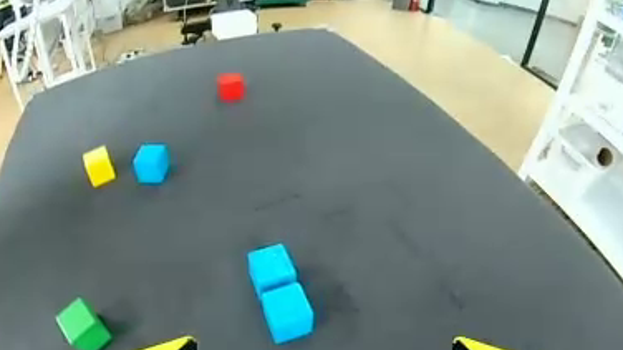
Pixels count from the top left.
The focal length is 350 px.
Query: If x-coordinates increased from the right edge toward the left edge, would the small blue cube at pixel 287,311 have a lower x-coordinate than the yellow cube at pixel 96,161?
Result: Yes
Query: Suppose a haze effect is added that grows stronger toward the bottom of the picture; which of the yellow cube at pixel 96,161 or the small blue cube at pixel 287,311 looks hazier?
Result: The small blue cube
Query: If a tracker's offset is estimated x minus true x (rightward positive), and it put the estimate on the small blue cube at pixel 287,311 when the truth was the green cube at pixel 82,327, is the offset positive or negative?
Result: Positive
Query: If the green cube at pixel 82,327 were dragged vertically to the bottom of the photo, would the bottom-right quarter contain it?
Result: No
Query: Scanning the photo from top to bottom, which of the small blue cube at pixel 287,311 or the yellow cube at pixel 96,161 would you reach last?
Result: The small blue cube
